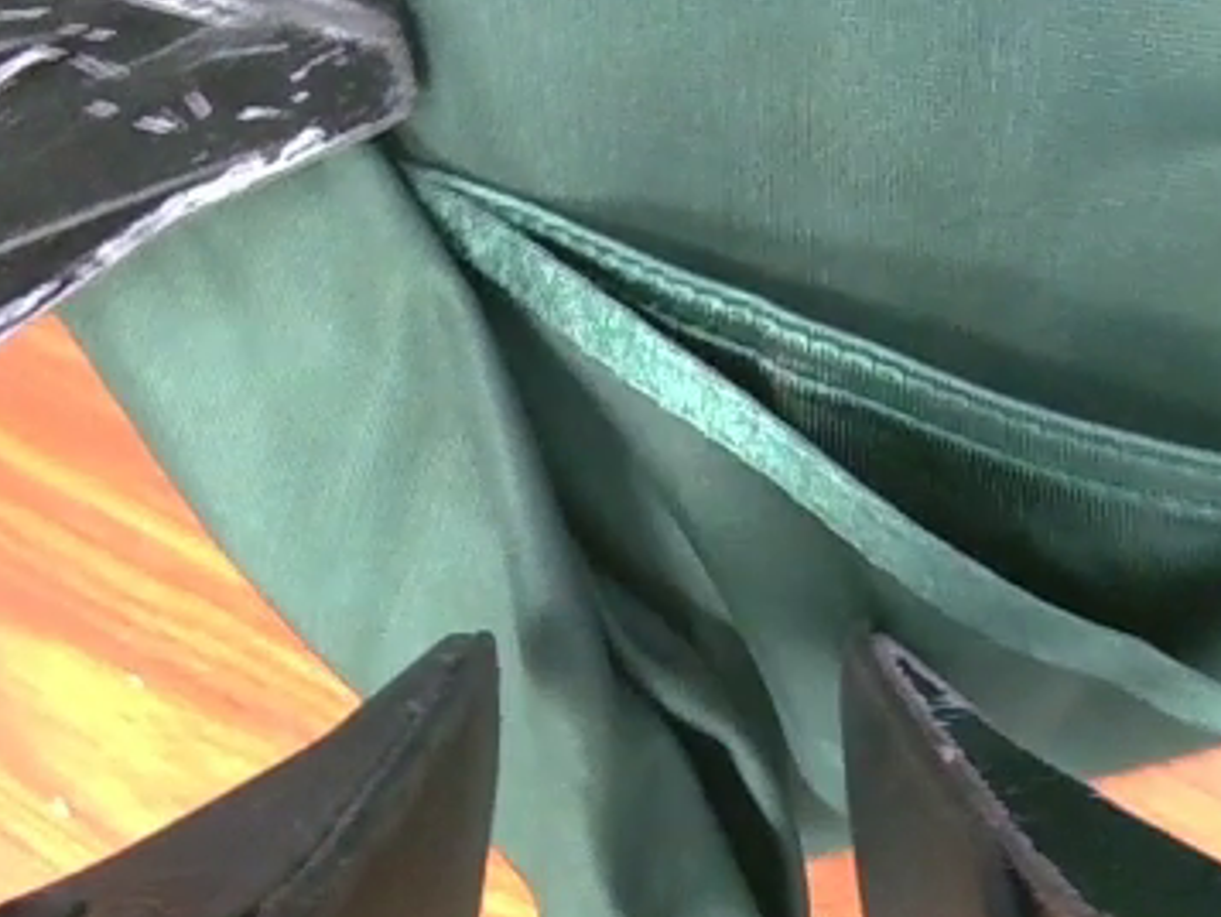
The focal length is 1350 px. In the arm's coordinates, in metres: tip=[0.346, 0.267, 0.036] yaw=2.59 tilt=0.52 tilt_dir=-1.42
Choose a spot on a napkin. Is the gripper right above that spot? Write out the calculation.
Napkin: at (654, 785)
Where the gripper would land: (705, 597)
Offset right in the picture ~ -0.005 m
Offset up in the picture ~ -0.026 m
Picture right, in the arm's axes = (cos(yaw), sin(yaw)) = (cos(2.59), sin(2.59)) = (-0.852, 0.524)
Picture up, in the arm's axes = (-sin(yaw), cos(yaw)) = (-0.524, -0.852)
Move = offset right * picture right + offset up * picture up = -0.005 * (-0.852, 0.524) + (-0.026) * (-0.524, -0.852) = (0.018, 0.020) m
Goal = tip + move = (0.346, 0.267) + (0.018, 0.020) = (0.364, 0.287) m
Length of the move = sqrt(0.018**2 + 0.020**2) = 0.027 m
Lined up (within 0.02 m)? 0.027 >= 0.02, so no
